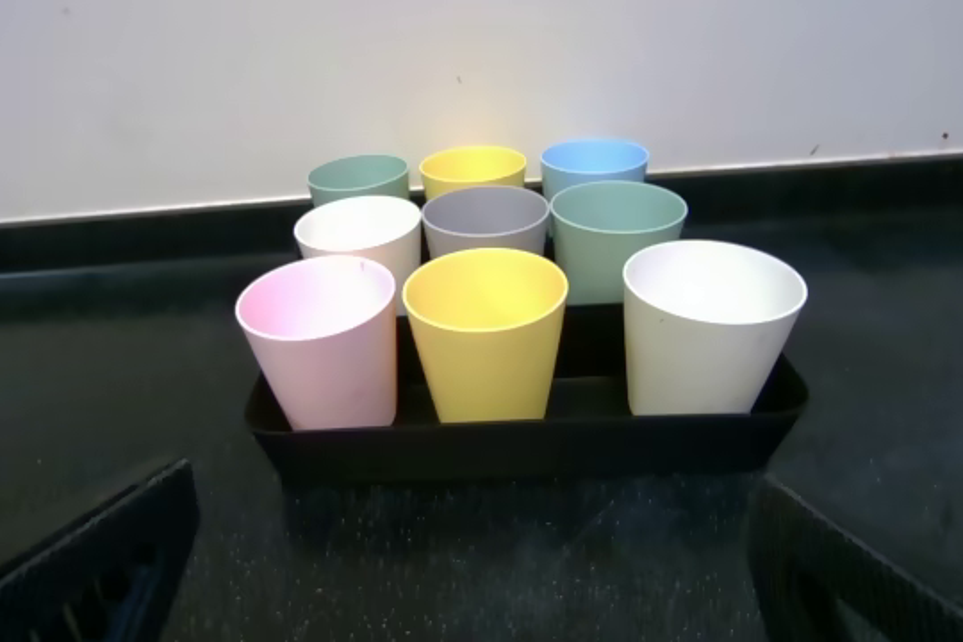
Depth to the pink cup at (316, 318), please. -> 33.5 centimetres
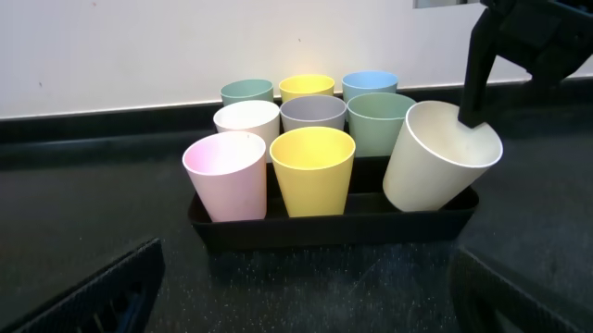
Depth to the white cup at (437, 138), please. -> 27.0 centimetres
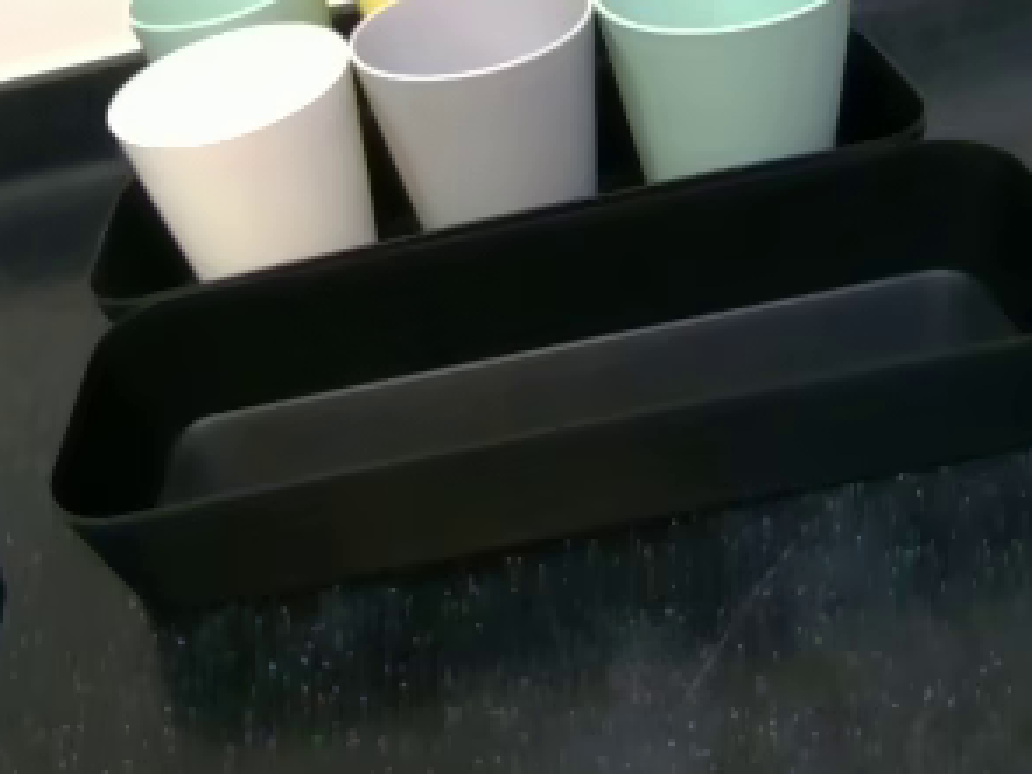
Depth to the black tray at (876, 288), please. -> 36.2 centimetres
